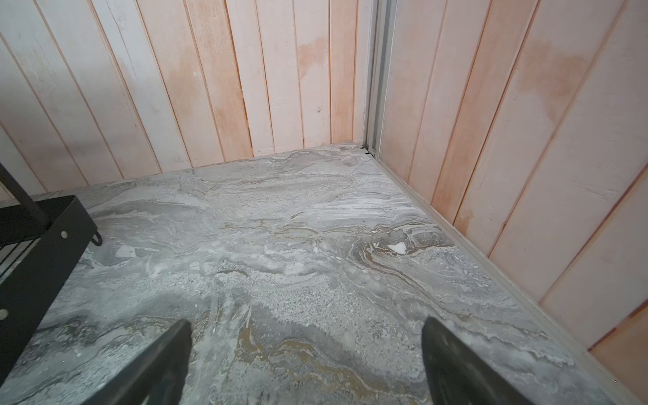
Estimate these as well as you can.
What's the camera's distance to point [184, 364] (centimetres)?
7.5 centimetres
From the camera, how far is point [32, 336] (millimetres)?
208 millimetres
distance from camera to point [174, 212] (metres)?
0.358 metres
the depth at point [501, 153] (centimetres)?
30.5 centimetres
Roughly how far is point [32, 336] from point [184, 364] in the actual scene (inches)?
11.1 inches
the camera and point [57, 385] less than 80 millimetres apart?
nope
